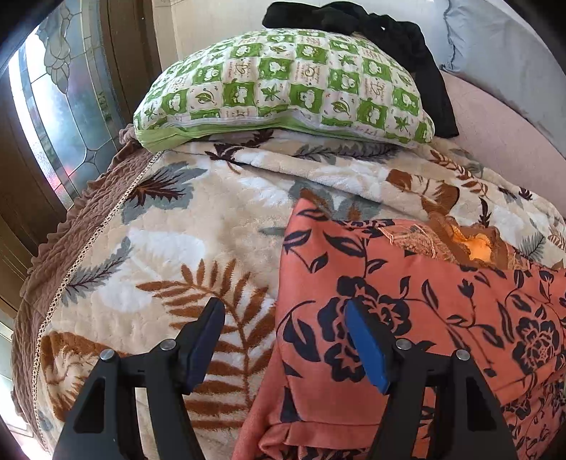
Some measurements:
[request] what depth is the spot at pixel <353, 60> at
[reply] The depth is 9.3 inches.
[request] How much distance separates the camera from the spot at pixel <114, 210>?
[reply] That's 9.9 inches.
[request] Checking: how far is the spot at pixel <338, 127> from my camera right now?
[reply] Roughly 11.4 inches.
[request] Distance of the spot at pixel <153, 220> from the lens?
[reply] Depth: 9.5 inches.
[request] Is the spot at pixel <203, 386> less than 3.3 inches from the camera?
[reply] No.
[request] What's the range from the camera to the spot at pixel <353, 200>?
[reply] 10.0 inches from the camera.
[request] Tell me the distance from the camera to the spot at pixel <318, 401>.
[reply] It's 4.0 inches away.
